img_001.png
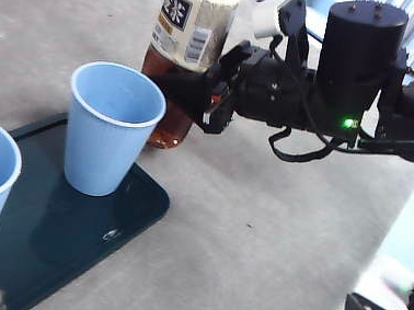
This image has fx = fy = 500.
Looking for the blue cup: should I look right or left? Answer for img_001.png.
left

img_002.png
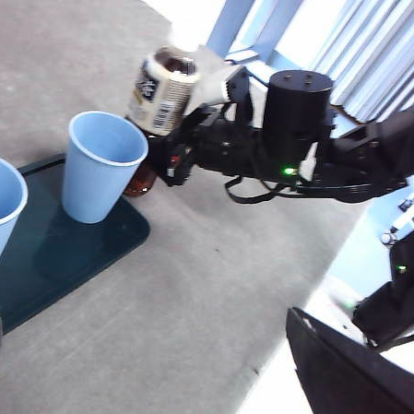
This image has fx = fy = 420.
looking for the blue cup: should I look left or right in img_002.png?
left

